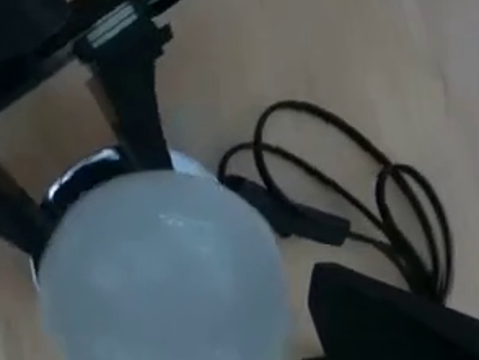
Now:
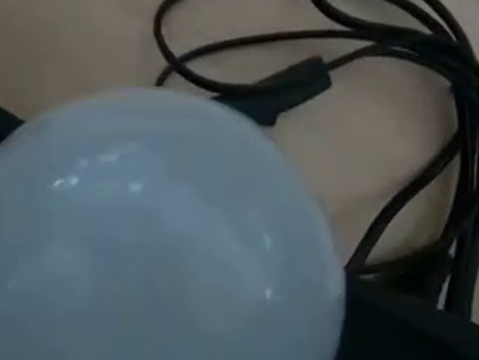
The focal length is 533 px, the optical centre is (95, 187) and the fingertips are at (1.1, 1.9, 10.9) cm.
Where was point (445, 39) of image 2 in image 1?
[434, 279]
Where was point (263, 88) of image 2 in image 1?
[296, 209]
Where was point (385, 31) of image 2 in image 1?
[402, 243]
